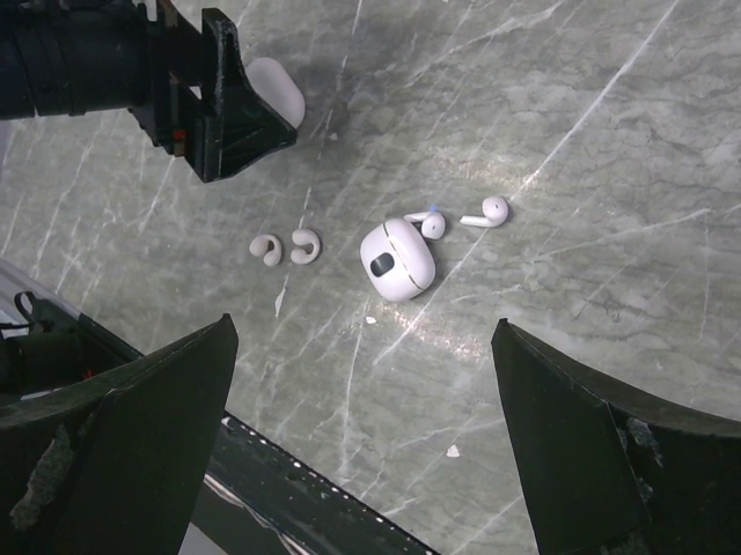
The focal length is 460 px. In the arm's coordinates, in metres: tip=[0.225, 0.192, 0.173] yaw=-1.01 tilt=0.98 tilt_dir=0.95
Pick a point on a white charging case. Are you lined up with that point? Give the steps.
White charging case: at (395, 253)
Where the gripper would land if it went straight down: (501, 304)
Gap right in the picture ≈ -0.062 m
Gap up in the picture ≈ 0.033 m
Picture right, in the arm's axes = (cos(yaw), sin(yaw)) = (cos(-1.01), sin(-1.01)) = (0.532, -0.847)
Picture up, in the arm's axes = (-sin(yaw), cos(yaw)) = (0.847, 0.532)
Move = gap right × picture right + gap up × picture up = -0.062 × (0.532, -0.847) + 0.033 × (0.847, 0.532) = (-0.005, 0.070) m
New position = tip + move = (0.225, 0.192) + (-0.005, 0.070) = (0.220, 0.262) m
Distance to move = √((-0.005)² + 0.070²) = 0.070 m
Lined up (within 0.02 m)? 0.070 ≥ 0.02, so no
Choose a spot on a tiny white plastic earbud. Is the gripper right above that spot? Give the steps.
Tiny white plastic earbud: at (266, 245)
Where the gripper would land if it went straight down: (501, 304)
Gap right in the picture ≈ -0.190 m
Gap up in the picture ≈ 0.044 m
Picture right, in the arm's axes = (cos(yaw), sin(yaw)) = (cos(-1.01), sin(-1.01)) = (0.532, -0.847)
Picture up, in the arm's axes = (-sin(yaw), cos(yaw)) = (0.847, 0.532)
Move = gap right × picture right + gap up × picture up = -0.190 × (0.532, -0.847) + 0.044 × (0.847, 0.532) = (-0.064, 0.184) m
New position = tip + move = (0.225, 0.192) + (-0.064, 0.184) = (0.161, 0.376) m
Distance to move = √((-0.064)² + 0.184²) = 0.195 m
Lined up (within 0.02 m)? 0.195 ≥ 0.02, so no
